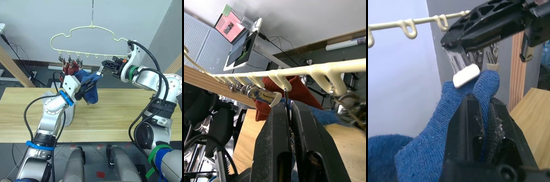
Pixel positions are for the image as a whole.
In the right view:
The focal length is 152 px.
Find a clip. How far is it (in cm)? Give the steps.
Location: (466, 74)
Opposite edges: (458, 46), (468, 81)
Apparent size = sqrt((468 - 458)^2 + (81 - 46)^2) = 36 px
Actual size ≈ 2.9 cm
Distance from the camera = focal length * actual size / apparent size = 152 * 2.9 / 36 = 12.2 cm
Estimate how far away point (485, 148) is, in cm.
7.4
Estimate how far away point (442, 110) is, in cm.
11.5
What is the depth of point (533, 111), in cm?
44.3
